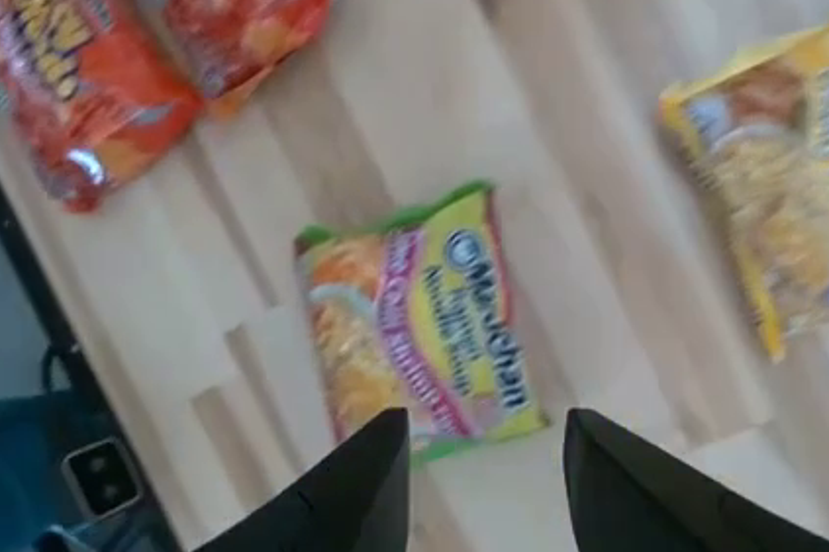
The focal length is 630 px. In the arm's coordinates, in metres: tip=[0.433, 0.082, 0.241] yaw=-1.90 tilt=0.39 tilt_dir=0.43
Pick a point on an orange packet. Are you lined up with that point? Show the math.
Orange packet: at (77, 77)
Spot straight below the gripper: (574, 327)
Offset right in the picture ~ -0.264 m
Offset up in the picture ~ 0.137 m
Picture right, in the arm's axes = (cos(yaw), sin(yaw)) = (cos(-1.90), sin(-1.90)) = (-0.323, -0.946)
Picture up, in the arm's axes = (-sin(yaw), cos(yaw)) = (0.946, -0.323)
Move = offset right * picture right + offset up * picture up = -0.264 * (-0.323, -0.946) + 0.137 * (0.946, -0.323) = (0.215, 0.205) m
Goal = tip + move = (0.433, 0.082) + (0.215, 0.205) = (0.648, 0.287) m
Distance to move = sqrt(0.215**2 + 0.205**2) = 0.297 m
Lined up (within 0.02 m)? 0.297 >= 0.02, so no
